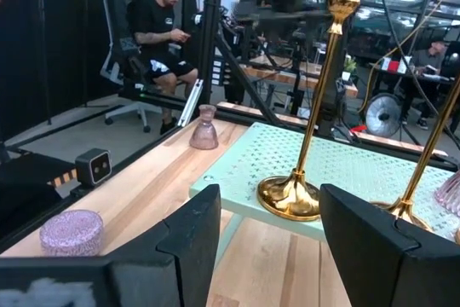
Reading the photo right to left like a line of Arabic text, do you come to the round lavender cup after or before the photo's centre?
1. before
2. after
2. after
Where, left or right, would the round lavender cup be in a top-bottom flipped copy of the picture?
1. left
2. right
1. left
